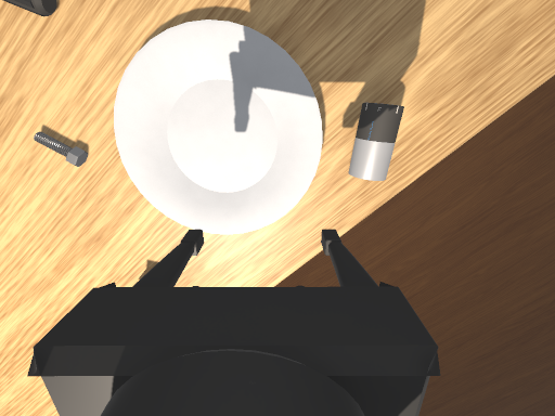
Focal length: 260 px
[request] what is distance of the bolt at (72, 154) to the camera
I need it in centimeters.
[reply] 23.2
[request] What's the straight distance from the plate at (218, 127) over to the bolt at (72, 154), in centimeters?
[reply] 13.1
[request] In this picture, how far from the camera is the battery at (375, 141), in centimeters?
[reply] 21.3
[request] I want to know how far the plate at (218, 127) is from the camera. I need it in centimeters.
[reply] 23.6
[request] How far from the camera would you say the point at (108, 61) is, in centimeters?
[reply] 22.0
